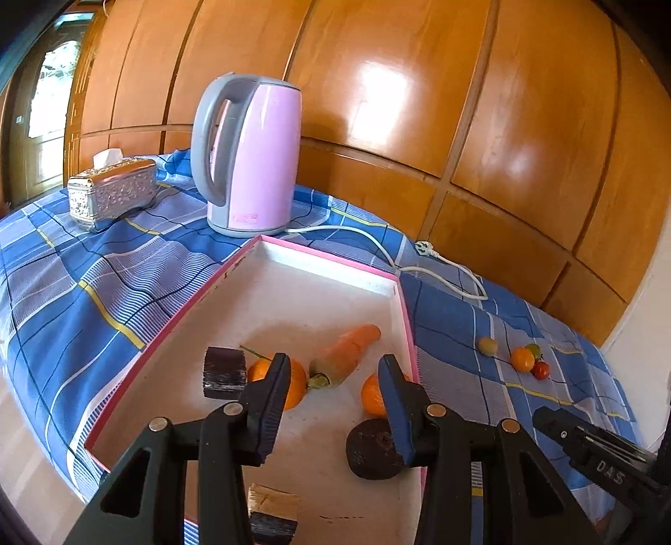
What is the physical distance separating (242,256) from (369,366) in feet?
0.590

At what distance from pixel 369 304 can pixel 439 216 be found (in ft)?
1.040

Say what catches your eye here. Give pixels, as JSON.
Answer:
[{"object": "tabletop", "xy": [83, 294]}]

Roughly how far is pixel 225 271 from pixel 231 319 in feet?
0.167

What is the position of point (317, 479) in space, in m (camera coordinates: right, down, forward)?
(-0.009, 0.115, 0.127)

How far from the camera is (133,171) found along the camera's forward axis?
31.9 centimetres

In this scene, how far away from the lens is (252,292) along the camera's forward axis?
0.857 ft

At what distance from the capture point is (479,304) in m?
0.404

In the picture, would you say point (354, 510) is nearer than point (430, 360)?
Yes

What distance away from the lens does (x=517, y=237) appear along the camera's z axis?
0.457m

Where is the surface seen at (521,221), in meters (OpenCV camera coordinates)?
(0.413, -0.154, 0.439)

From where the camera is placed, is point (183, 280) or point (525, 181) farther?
point (525, 181)

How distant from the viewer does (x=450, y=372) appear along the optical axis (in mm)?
249

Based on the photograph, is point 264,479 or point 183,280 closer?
point 264,479

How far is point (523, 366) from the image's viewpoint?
27.2cm

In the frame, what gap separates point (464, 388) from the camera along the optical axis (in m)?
0.233

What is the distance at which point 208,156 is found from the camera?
25.4 centimetres

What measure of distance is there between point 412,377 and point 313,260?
189mm
